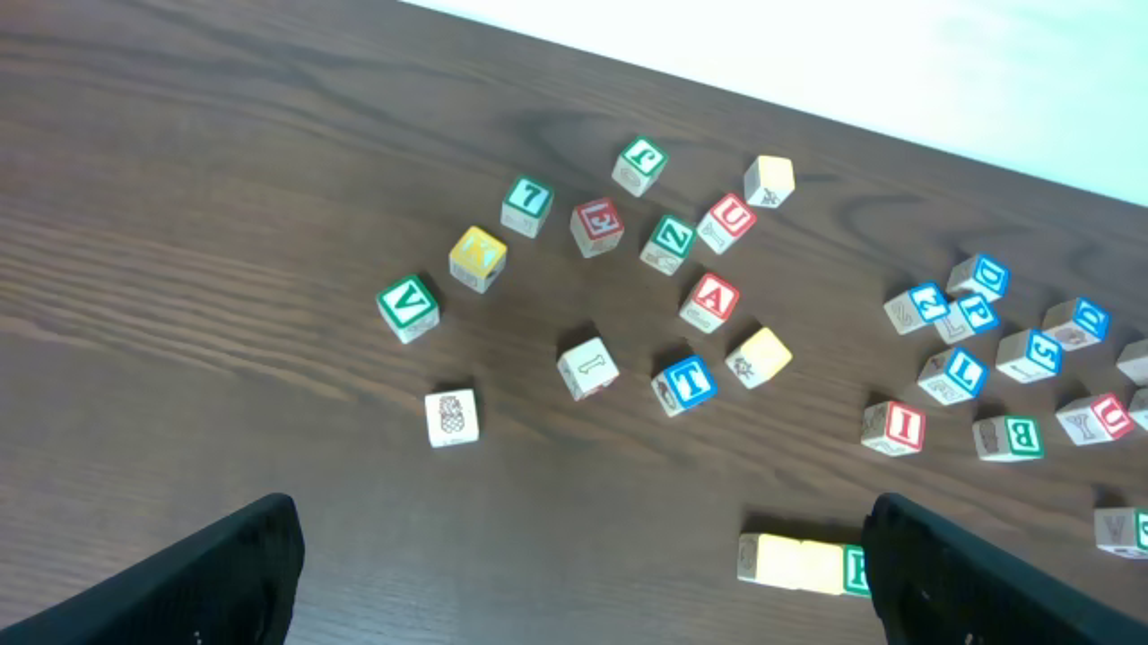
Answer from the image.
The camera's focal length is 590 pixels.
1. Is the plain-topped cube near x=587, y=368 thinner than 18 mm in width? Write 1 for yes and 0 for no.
0
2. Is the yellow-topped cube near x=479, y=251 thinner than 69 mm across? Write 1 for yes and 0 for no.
1
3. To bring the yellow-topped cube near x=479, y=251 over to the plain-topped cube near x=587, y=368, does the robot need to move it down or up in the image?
Down
